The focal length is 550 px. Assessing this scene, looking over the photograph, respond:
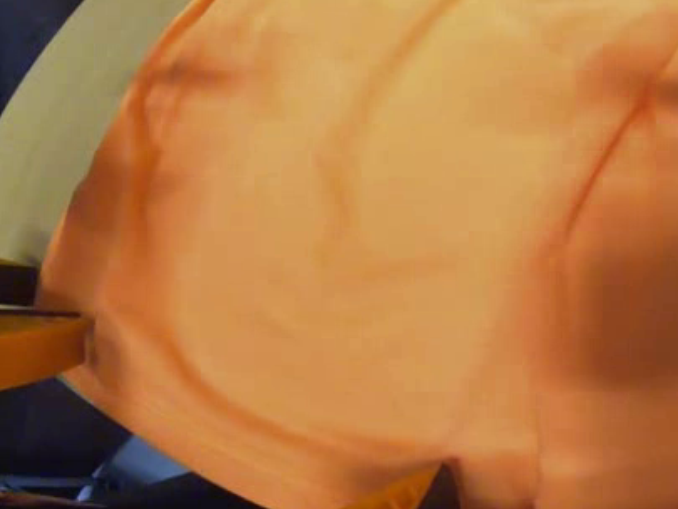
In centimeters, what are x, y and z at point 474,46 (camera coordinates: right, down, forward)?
(4.6, -9.2, 19.1)

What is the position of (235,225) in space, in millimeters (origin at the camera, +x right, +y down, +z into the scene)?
(-42, -12, 209)

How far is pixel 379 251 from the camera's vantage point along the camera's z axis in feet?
0.577

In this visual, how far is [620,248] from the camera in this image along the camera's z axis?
0.137 meters

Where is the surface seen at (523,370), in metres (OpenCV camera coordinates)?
(0.050, 0.037, 0.140)

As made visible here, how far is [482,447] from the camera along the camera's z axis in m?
0.140

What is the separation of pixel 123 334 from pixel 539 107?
0.193 meters

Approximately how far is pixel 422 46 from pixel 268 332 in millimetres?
136

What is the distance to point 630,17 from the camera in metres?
0.164

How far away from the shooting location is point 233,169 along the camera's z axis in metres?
0.221

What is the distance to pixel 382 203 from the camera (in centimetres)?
18.2

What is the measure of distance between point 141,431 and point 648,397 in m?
0.194

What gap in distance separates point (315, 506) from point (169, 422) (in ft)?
0.235

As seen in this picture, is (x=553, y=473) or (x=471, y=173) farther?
(x=471, y=173)

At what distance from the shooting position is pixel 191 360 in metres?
0.198

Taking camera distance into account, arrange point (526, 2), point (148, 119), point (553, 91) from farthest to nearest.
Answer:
point (148, 119), point (526, 2), point (553, 91)

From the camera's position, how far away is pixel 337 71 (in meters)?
0.217

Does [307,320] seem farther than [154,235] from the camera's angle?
No

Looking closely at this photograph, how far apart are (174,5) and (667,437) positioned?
41.6cm

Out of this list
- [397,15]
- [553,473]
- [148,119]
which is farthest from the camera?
[148,119]

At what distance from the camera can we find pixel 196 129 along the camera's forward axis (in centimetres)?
24.2

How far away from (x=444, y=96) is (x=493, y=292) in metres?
0.086

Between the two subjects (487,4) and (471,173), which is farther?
(487,4)
